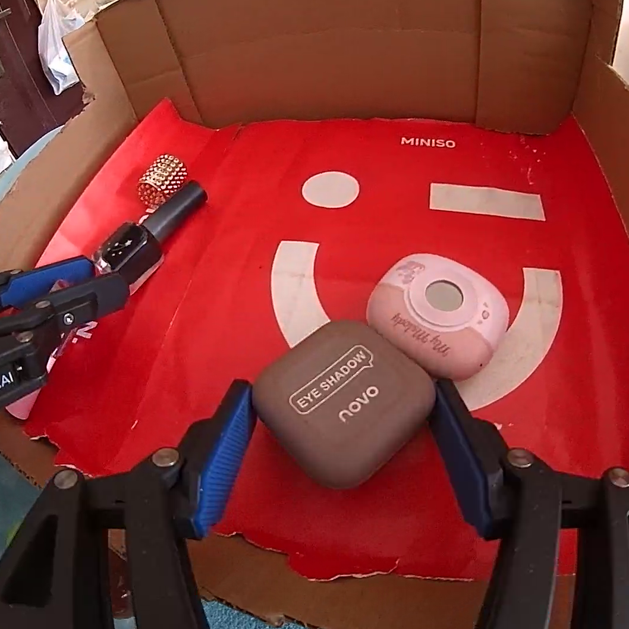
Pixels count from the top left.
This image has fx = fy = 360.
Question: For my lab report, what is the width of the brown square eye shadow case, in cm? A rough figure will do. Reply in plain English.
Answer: Around 5 cm, I'd say.

